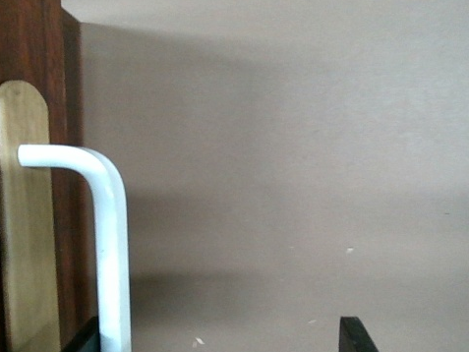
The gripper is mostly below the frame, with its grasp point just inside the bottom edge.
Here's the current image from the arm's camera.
**Question:** Horizontally speaking, is the handle bar seen at (x=113, y=282) right of the tool tip? True or false?
**Answer:** False

